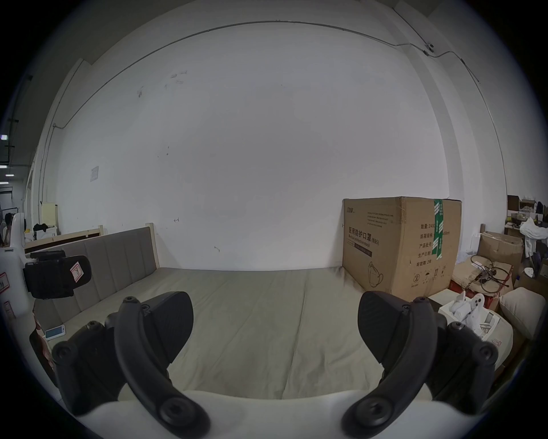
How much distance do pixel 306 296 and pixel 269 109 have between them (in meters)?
1.277

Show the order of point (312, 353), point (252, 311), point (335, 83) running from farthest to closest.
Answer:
1. point (335, 83)
2. point (252, 311)
3. point (312, 353)

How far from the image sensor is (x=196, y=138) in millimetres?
1069

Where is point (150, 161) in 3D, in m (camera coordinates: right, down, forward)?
(-1.068, -0.501, 1.083)

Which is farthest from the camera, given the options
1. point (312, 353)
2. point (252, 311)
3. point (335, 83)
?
point (335, 83)

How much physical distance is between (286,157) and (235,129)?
1.439ft

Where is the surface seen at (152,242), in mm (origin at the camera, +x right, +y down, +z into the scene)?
(-1012, 188, 1102)

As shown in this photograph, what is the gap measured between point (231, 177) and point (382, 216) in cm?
96.4

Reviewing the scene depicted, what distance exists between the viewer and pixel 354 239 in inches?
36.66

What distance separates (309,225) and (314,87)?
1.130 meters

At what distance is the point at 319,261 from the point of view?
1.145 meters

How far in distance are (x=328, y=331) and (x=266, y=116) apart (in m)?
1.336

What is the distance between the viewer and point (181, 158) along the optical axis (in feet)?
3.554

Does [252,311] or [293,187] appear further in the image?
[293,187]

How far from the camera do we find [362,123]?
3.397 ft

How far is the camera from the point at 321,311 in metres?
0.620

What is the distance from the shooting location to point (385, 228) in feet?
2.006

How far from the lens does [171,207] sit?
1118mm

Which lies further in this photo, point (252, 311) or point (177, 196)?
point (177, 196)

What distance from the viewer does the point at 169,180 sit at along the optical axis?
3.603 ft

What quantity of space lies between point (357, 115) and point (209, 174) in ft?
4.149

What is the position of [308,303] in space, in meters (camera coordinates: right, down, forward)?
(0.163, 0.397, 0.689)
